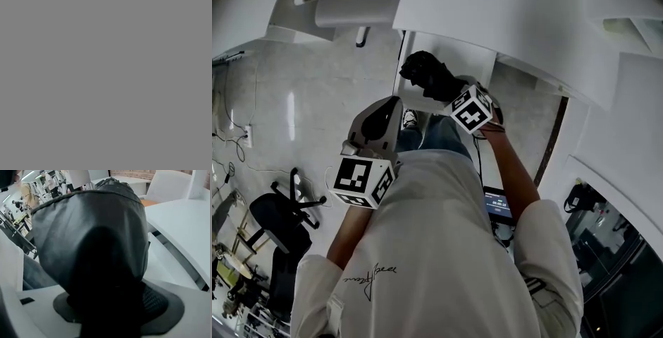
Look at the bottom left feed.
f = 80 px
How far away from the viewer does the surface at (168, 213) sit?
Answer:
about 184 mm
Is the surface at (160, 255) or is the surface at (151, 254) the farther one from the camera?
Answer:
the surface at (151, 254)
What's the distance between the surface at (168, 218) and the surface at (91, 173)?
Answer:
about 2162 mm
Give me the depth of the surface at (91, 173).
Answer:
about 1272 mm
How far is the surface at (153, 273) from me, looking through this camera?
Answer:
about 291 mm
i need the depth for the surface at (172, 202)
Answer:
about 213 mm
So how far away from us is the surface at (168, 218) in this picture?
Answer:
about 172 mm
